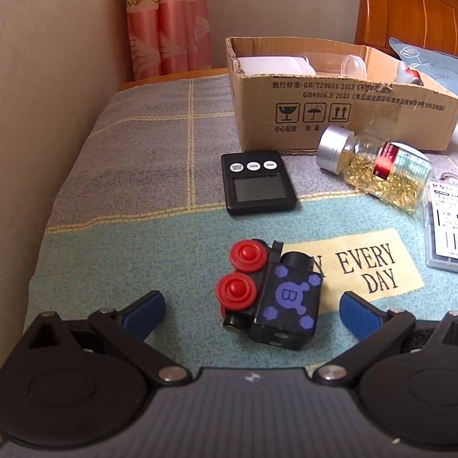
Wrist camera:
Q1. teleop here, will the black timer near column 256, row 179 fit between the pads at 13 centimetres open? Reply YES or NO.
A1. YES

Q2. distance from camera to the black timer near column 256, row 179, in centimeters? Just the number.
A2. 21.4

